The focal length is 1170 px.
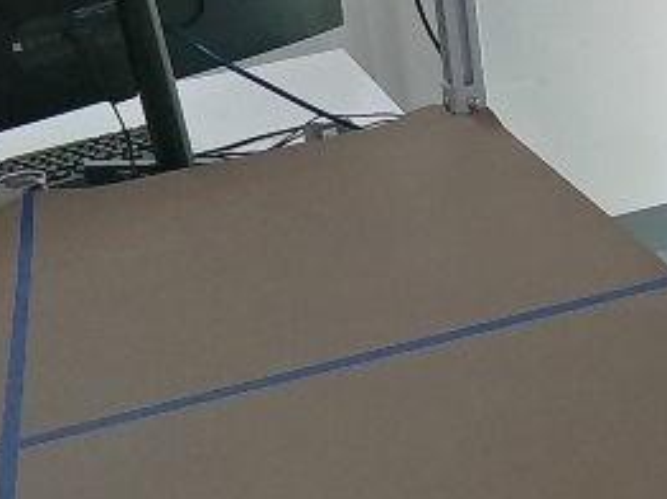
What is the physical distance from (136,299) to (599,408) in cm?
34.8

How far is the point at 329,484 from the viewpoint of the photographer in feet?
1.867

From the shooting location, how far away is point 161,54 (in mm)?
1084

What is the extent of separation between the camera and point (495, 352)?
657 mm

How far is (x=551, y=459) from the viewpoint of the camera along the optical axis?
55.7 cm

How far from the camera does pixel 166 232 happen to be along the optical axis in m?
0.900

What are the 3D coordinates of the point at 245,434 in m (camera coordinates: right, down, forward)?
(-0.047, 0.098, 0.623)

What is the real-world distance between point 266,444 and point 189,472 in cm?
4.2

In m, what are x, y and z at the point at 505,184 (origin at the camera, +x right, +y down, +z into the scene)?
(0.129, -0.048, 0.881)

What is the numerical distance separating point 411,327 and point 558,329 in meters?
0.089

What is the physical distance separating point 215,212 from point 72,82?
295mm

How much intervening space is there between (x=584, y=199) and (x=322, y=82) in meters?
0.749

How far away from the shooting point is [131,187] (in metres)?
1.009

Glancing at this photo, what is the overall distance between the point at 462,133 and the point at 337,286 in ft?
0.912

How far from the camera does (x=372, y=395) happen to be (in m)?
0.636

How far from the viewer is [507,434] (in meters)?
0.581

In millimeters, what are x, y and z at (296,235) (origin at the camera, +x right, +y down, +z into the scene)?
(-26, -10, 855)

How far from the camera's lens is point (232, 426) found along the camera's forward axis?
63.3 centimetres
